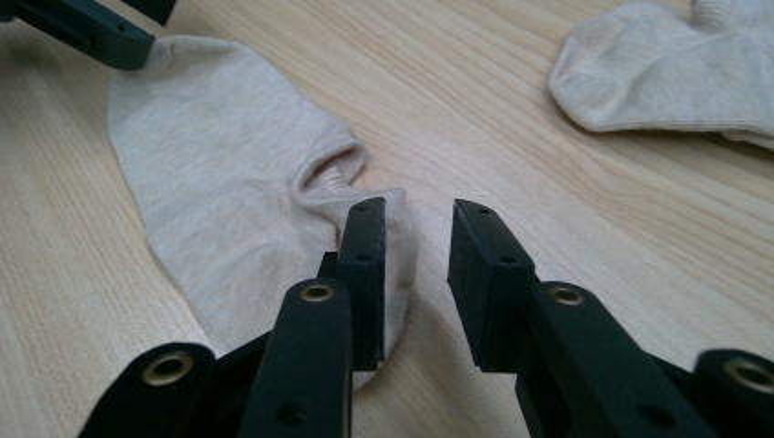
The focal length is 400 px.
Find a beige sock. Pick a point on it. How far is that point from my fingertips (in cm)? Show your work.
Where the fingertips would meet: pixel (417, 241), depth: about 11.2 cm
Beige sock: pixel (240, 159), depth: about 15.6 cm
Forward = object depth - fingertip depth = 15.6 - 11.2 = 4.4 cm
Right of the fingertips: about -6.7 cm
Down from the fingertips: about -3.0 cm
Total distance = sqrt(forward^2 + right^2 + down^2) = sqrt(4.4^2 + (-6.7)^2 + (-3.0)^2) = 8.6 cm
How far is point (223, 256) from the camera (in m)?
0.127
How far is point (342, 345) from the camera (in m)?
0.058
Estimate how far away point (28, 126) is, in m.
0.182
